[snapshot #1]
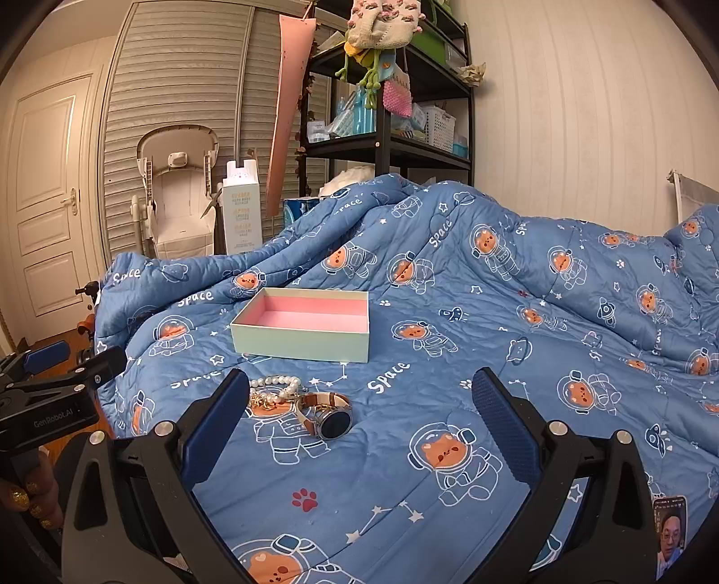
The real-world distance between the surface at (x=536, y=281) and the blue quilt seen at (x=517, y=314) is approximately 3.8 inches.
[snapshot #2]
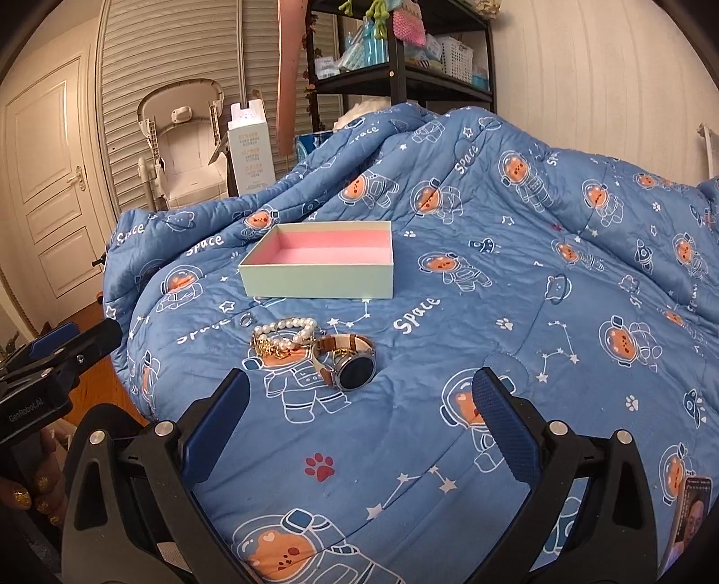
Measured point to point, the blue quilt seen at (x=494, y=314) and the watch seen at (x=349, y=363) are 7.4 inches apart.
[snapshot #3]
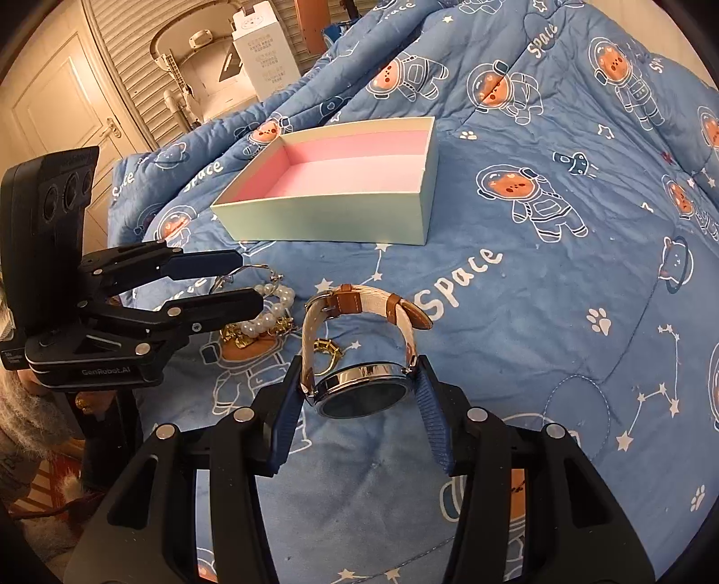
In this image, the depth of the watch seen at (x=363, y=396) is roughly 3.9 inches.
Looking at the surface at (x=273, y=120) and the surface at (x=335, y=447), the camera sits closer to the surface at (x=335, y=447).
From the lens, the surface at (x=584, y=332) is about 5.1 inches away.
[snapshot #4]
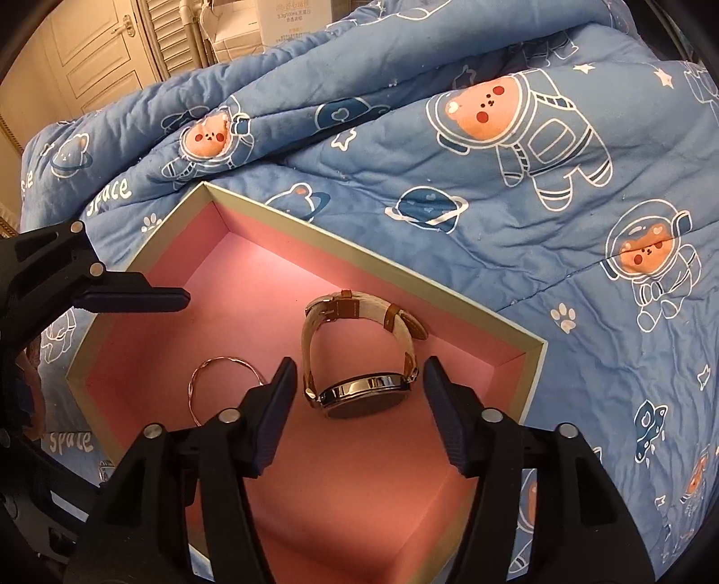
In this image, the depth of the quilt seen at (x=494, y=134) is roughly 4.7 inches.
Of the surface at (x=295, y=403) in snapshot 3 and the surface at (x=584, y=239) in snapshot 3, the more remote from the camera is the surface at (x=584, y=239) in snapshot 3.
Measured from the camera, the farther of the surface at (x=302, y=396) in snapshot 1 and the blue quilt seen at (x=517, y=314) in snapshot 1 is the blue quilt seen at (x=517, y=314) in snapshot 1.
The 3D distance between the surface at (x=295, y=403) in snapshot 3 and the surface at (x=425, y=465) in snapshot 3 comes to 3.0 inches.
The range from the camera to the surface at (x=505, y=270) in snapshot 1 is 21.5 inches.
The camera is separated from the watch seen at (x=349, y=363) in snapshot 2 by 8.8 inches.
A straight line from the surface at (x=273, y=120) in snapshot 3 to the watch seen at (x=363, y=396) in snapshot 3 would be 16.3 inches long.
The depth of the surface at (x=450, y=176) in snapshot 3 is 9.7 inches.
